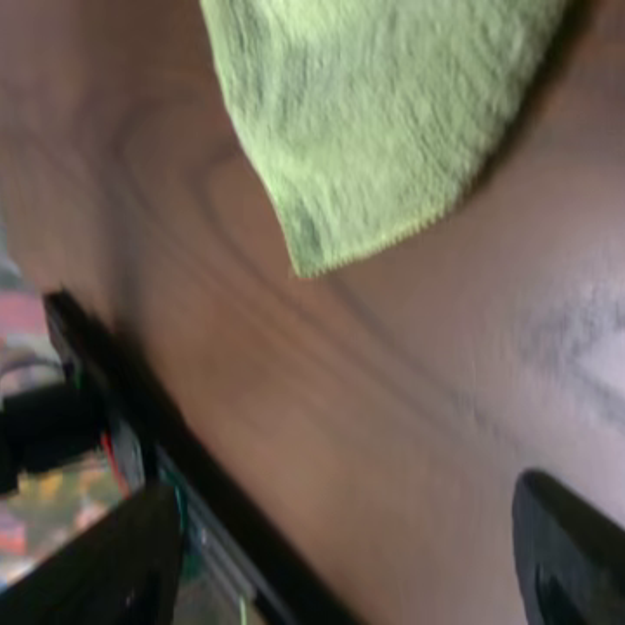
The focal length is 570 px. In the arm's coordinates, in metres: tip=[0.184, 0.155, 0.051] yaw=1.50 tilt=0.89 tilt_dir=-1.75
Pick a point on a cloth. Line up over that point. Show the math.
Cloth: pixel (372, 85)
Spot straight below the gripper: (555, 396)
Gap right in the picture ~ -0.060 m
Gap up in the picture ~ 0.071 m
Picture right, in the arm's axes = (cos(yaw), sin(yaw)) = (cos(1.50), sin(1.50)) = (0.071, 0.997)
Picture up, in the arm's axes = (-sin(yaw), cos(yaw)) = (-0.997, 0.071)
Move = gap right * picture right + gap up * picture up = -0.060 * (0.071, 0.997) + 0.071 * (-0.997, 0.071) = (-0.075, -0.055) m
New position = tip + move = (0.184, 0.155) + (-0.075, -0.055) = (0.109, 0.100) m
Distance to move = sqrt((-0.075)**2 + (-0.055)**2) = 0.093 m
Lined up already (within 0.02 m)? 0.093 >= 0.02, so no
